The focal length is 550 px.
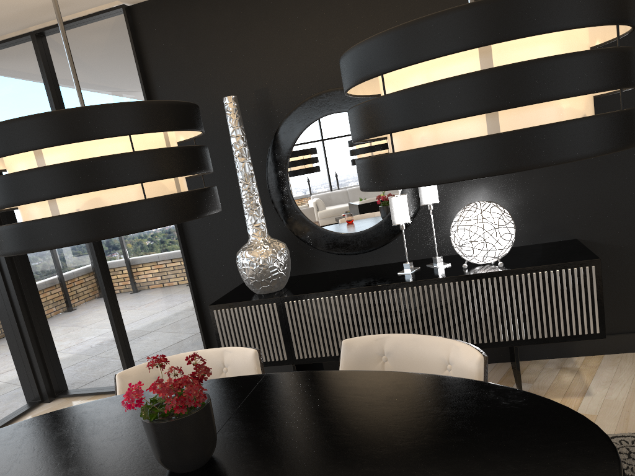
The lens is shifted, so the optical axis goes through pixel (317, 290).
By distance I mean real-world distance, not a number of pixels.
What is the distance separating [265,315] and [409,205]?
1.17 metres

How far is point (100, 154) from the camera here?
3.78 feet

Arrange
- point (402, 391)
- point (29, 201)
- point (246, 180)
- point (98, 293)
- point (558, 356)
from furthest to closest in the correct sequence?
point (98, 293) → point (558, 356) → point (246, 180) → point (402, 391) → point (29, 201)

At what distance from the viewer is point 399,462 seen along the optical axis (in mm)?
1305

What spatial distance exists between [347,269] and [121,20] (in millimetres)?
2263

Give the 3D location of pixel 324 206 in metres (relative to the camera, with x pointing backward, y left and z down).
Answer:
(-3.67, -0.05, -0.56)

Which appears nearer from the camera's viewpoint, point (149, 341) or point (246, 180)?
point (246, 180)

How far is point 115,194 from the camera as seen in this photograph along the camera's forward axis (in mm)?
1176

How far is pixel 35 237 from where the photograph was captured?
1.11 m

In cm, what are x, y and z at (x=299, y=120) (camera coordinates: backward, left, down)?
(-355, 11, -110)

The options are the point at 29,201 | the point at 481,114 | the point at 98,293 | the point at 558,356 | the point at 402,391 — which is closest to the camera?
the point at 481,114

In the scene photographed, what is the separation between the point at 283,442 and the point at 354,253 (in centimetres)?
231

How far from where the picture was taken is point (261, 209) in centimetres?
341

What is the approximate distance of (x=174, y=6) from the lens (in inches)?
141

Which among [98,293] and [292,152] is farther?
[98,293]

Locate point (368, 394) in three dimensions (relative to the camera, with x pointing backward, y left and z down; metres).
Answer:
(-1.71, -0.16, 0.33)

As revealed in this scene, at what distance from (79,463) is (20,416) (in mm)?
3219

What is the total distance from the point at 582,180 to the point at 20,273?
4.14 metres

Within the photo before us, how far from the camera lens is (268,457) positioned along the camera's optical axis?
1.44m

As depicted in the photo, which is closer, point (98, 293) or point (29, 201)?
point (29, 201)

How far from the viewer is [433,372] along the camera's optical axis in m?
1.98

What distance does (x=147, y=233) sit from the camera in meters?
4.05

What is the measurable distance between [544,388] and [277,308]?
1.63m
